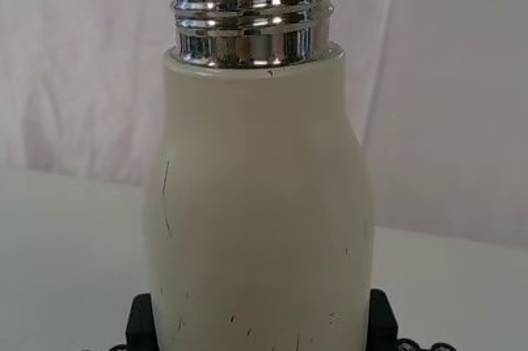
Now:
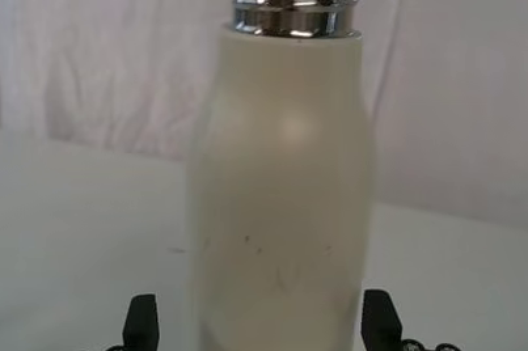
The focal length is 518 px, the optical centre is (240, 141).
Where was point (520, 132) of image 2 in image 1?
[519, 149]
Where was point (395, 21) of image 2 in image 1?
[384, 38]
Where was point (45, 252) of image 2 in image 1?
[20, 299]
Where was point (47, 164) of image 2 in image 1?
[25, 198]
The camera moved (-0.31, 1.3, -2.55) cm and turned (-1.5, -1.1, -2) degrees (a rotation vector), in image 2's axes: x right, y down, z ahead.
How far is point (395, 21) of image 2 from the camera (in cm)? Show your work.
Same point in image 1: (384, 38)
Lens distortion: small
Without the rotation = (384, 38) rotated by (1.5, 1.1, 2) degrees = (399, 29)
Parallax in y = 29 - 21 = 8 px, too small to triangulate
Depth ≈ 50.9 cm
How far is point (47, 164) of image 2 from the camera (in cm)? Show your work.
Same point in image 1: (25, 198)
Lens distortion: small
Without the rotation = (25, 198) rotated by (1.5, 1.1, 2) degrees = (35, 177)
Parallax in y = 177 - 164 = 13 px
Pixels from centre = 177 - 141 = 36 px
Depth = (focal length × move down - pixels from centre × move ahead) / parallax = (518 × 1.3 - 36 × (-2.55)) / 13 = (673.4 - (-91.8)) / 13 = 765.2 / 13 = 58.9 cm
